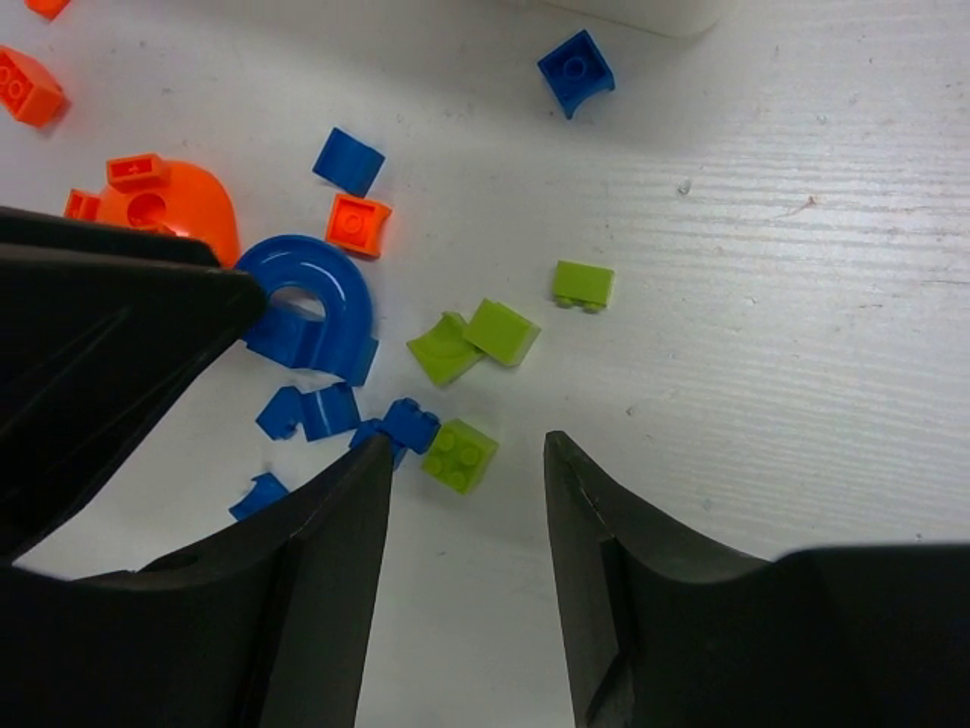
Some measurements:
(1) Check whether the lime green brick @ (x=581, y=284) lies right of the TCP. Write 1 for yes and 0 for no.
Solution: 1
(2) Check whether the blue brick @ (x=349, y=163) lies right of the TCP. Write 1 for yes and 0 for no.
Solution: 0
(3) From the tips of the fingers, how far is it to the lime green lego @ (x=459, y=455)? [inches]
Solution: About 1.1 in from the lime green lego @ (x=459, y=455).
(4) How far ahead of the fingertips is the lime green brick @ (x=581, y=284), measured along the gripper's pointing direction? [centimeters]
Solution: I'd say 4.4 cm.
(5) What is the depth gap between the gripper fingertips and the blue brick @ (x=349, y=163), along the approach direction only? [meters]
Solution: Still 0.088 m.
